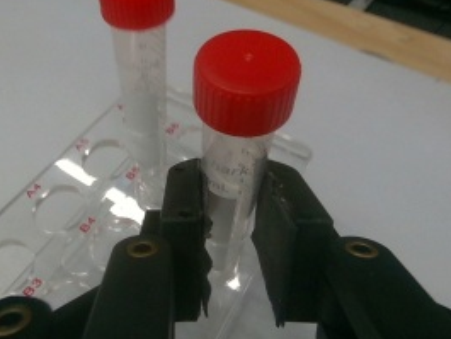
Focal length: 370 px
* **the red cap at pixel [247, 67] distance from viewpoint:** 59 mm
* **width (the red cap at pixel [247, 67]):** 16 mm
